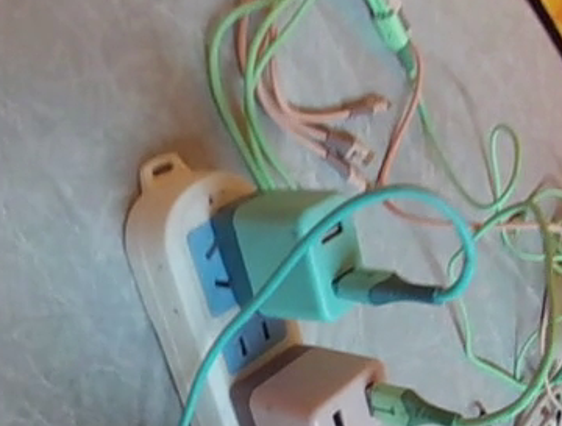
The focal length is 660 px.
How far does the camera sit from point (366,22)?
357 mm from the camera.

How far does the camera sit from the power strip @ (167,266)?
227 mm from the camera.

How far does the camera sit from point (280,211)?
214 mm from the camera.

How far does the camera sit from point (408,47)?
371 mm from the camera.

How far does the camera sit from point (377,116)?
358 mm from the camera.

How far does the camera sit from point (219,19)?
281 mm from the camera.

